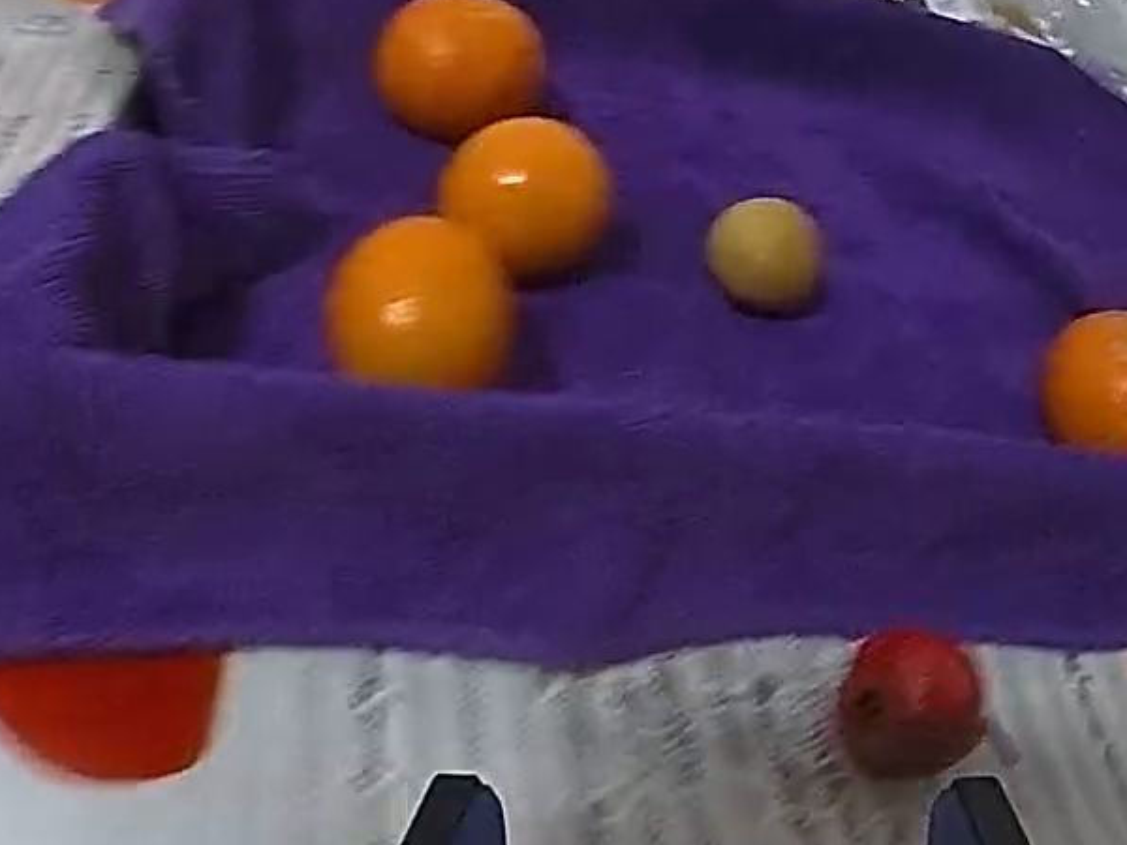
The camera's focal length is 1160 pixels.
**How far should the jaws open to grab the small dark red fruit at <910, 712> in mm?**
22 mm

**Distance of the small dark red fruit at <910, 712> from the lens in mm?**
167 mm

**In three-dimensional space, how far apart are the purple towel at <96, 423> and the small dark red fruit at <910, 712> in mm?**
122 mm

